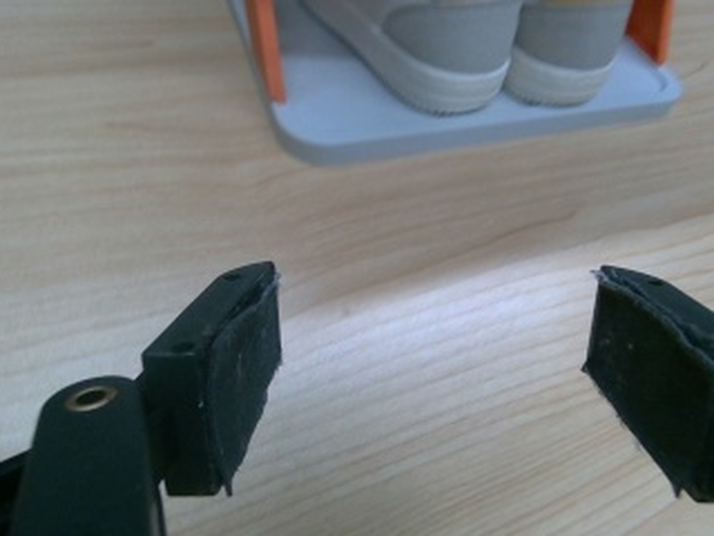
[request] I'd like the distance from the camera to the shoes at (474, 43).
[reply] about 20.7cm
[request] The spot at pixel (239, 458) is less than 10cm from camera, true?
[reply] yes
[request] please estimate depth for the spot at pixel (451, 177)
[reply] about 22.5cm
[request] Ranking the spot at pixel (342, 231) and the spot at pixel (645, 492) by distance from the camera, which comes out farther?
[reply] the spot at pixel (342, 231)
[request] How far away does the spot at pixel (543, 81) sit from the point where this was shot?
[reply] about 23.3cm
